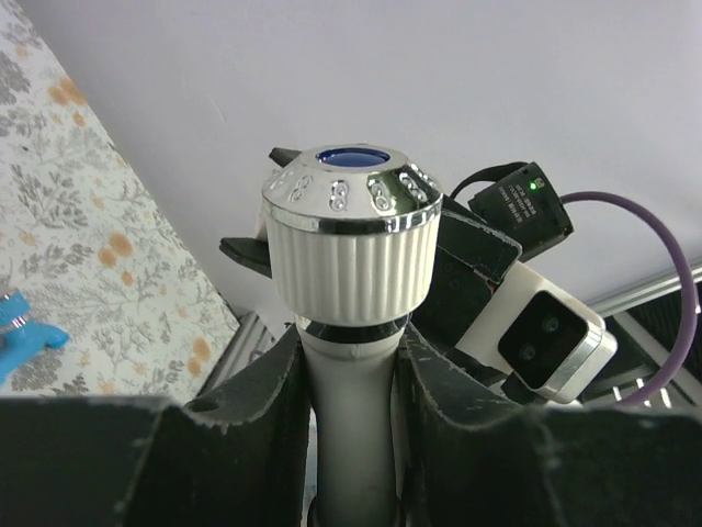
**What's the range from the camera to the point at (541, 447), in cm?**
4

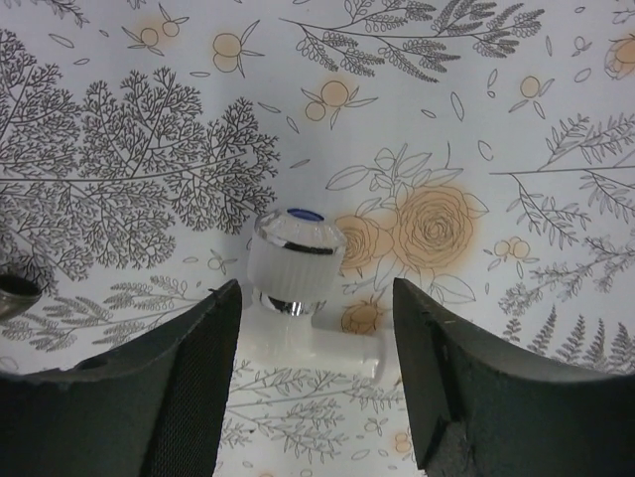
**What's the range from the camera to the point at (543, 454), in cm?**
6

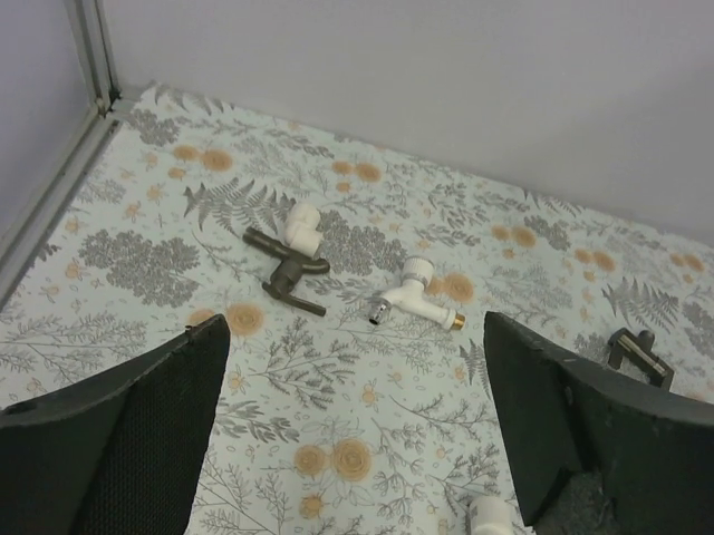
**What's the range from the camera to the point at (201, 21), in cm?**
56

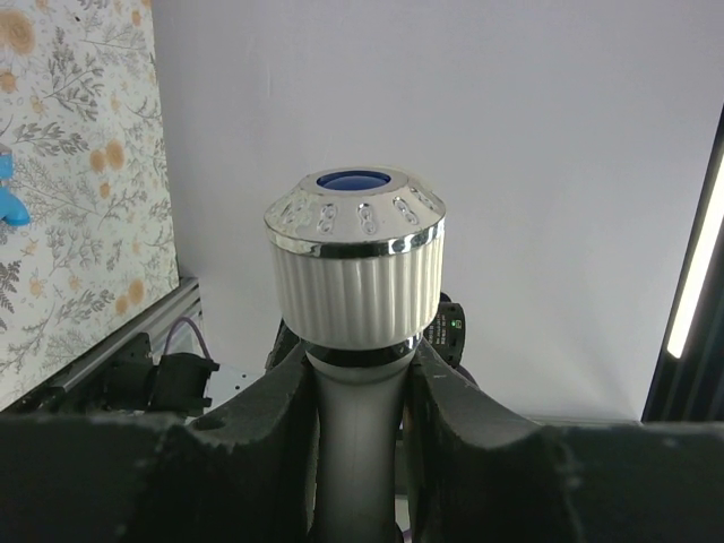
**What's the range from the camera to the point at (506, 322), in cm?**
88

